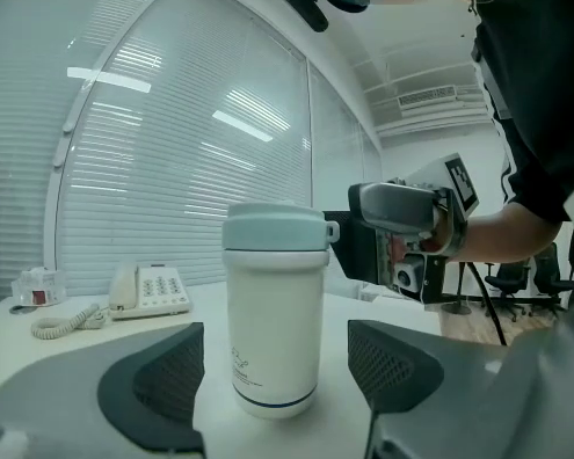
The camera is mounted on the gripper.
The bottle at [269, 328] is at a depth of 11.1 cm.
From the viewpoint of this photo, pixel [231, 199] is 64.4 cm away.
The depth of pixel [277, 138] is 84.3 cm.
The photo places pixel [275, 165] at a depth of 82.5 cm.
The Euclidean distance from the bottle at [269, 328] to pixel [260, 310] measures 1.5 cm.
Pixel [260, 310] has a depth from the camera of 11.2 cm.
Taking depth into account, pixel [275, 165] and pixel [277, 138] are 15.4 cm apart.
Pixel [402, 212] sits 11.2 cm from the camera.
